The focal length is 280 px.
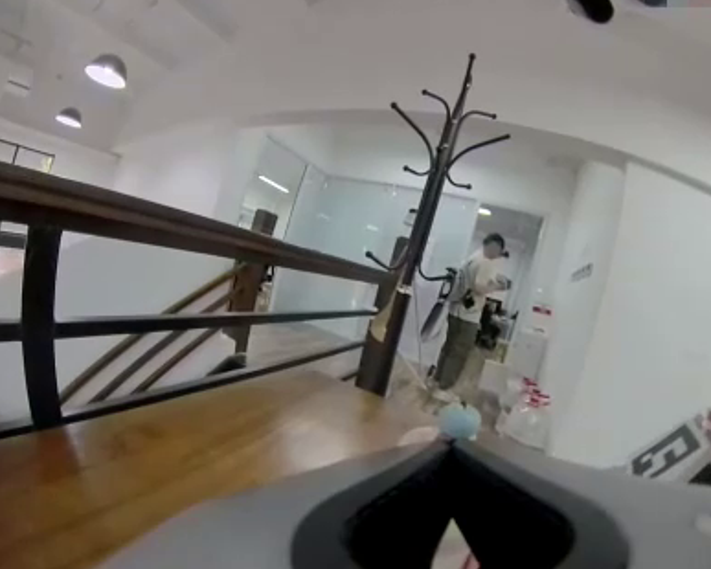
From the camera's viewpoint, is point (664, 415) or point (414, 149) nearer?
point (664, 415)

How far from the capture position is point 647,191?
103.2cm

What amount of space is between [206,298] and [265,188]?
7.435 feet

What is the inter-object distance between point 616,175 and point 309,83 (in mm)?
2616

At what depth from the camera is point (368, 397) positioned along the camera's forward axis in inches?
23.31

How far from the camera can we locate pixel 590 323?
4.091 feet

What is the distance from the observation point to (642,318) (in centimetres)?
101.7

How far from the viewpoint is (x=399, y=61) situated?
189.2 centimetres

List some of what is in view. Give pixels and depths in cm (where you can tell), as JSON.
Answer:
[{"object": "coat rack", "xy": [428, 211], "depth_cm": 80.0}, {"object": "blue cap", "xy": [460, 421]}]

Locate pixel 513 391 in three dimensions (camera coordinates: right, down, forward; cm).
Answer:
(119.5, 84.9, 180.4)

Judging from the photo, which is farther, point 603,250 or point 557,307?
point 557,307

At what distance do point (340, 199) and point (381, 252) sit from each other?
3.727ft

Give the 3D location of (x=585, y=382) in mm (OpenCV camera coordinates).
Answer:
(1291, 570, 1160)

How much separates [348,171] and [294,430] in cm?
426.9

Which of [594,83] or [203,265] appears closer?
[594,83]

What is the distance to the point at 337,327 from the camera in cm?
404.9

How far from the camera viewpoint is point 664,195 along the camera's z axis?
97.4 cm

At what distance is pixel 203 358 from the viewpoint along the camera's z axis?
2279 millimetres
